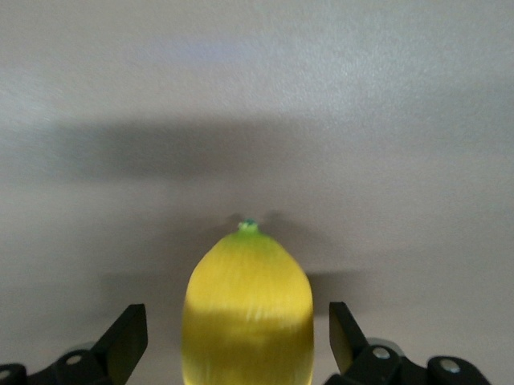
Measured at the fingertips, my distance to the lemon near (249, 336) is 2.0 inches.
